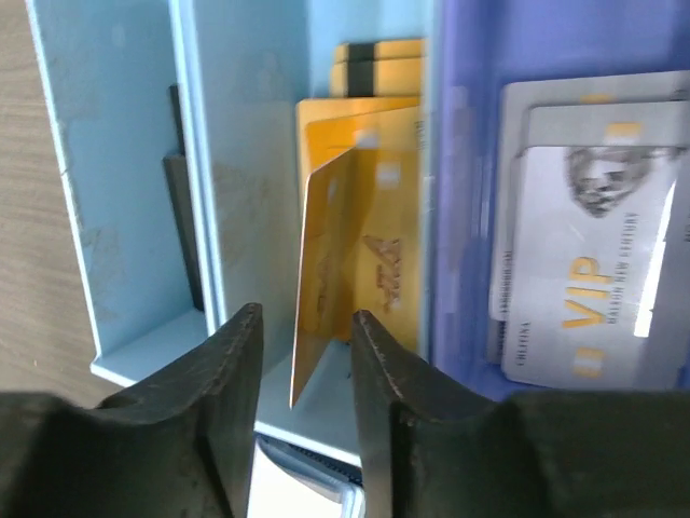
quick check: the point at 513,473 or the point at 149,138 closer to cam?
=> The point at 513,473.
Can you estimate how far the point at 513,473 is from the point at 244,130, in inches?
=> 5.6 inches.
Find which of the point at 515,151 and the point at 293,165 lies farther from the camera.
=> The point at 293,165.
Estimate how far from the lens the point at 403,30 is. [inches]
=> 6.9 inches.
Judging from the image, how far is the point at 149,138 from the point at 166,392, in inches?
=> 6.3 inches.
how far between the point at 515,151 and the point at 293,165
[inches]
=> 3.4 inches.
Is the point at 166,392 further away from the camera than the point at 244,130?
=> No.
